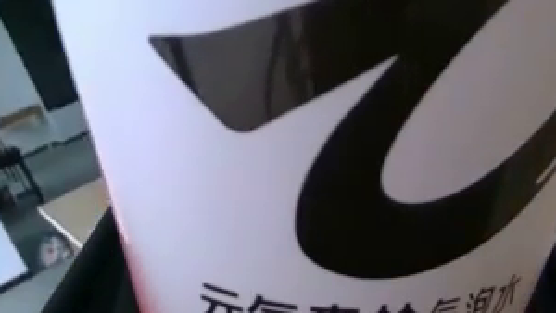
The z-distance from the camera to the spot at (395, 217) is 6.2 centimeters.
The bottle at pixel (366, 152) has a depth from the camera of 5.8 centimeters.
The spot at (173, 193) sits 6.5 centimeters from the camera.
